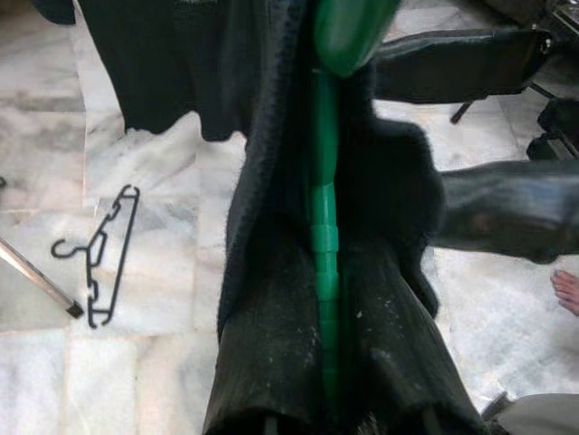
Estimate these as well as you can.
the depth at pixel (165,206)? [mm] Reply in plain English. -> Around 940 mm.
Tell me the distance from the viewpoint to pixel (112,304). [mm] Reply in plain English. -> Its depth is about 830 mm.
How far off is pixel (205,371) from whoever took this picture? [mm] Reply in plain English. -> Depth: 775 mm.
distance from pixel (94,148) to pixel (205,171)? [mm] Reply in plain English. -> About 330 mm apart.
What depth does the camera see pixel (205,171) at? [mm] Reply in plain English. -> 987 mm.
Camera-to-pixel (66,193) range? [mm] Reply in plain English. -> Around 951 mm.
